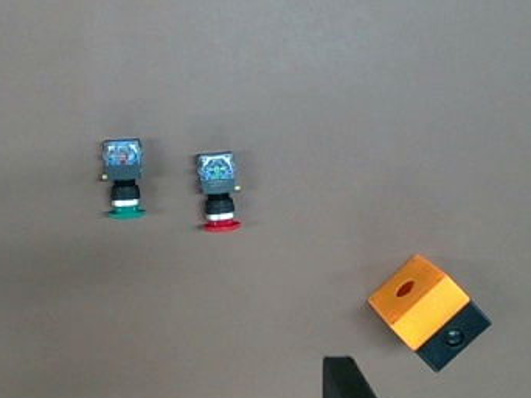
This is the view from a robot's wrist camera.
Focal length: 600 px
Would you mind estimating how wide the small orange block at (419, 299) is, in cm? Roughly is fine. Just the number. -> 7
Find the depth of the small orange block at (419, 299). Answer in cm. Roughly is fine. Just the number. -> 55
